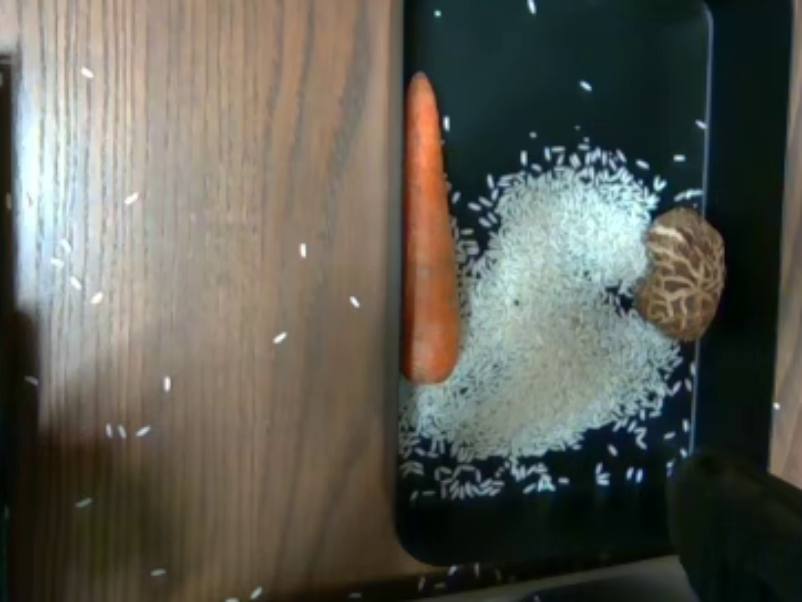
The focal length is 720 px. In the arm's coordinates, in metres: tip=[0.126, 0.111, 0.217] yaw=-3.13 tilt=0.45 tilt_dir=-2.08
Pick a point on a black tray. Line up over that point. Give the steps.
Black tray: at (674, 38)
Going straight down, the gripper lands at: (211, 277)
Offset right in the image ≈ 0.224 m
Offset up in the image ≈ 0.114 m
Image right, in the arm's axes = (cos(yaw), sin(yaw)) = (cos(-3.13), sin(-3.13)) = (-1.000, -0.012)
Image up, in the arm's axes = (-sin(yaw), cos(yaw)) = (0.012, -1.000)
Move = offset right × image right + offset up × image up = 0.224 × (-1.000, -0.012) + 0.114 × (0.012, -1.000) = (-0.223, -0.117) m
New position = tip + move = (0.126, 0.111) + (-0.223, -0.117) = (-0.097, -0.006) m
Distance to move = √((-0.223)² + (-0.117)²) = 0.252 m
Lined up to begin with (within 0.02 m)? 0.252 ≥ 0.02, so no
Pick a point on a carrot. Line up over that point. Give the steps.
Carrot: at (433, 302)
Going straight down, the gripper lands at: (211, 277)
Offset right in the image ≈ 0.092 m
Offset up in the image ≈ -0.009 m
Image right, in the arm's axes = (cos(yaw), sin(yaw)) = (cos(-3.13), sin(-3.13)) = (-1.000, -0.012)
Image up, in the arm's axes = (-sin(yaw), cos(yaw)) = (0.012, -1.000)
Move = offset right × image right + offset up × image up = 0.092 × (-1.000, -0.012) + (-0.009) × (0.012, -1.000) = (-0.092, 0.008) m
New position = tip + move = (0.126, 0.111) + (-0.092, 0.008) = (0.034, 0.119) m
Distance to move = √((-0.092)² + 0.008²) = 0.092 m
Lined up to begin with (within 0.02 m)? 0.092 ≥ 0.02, so no
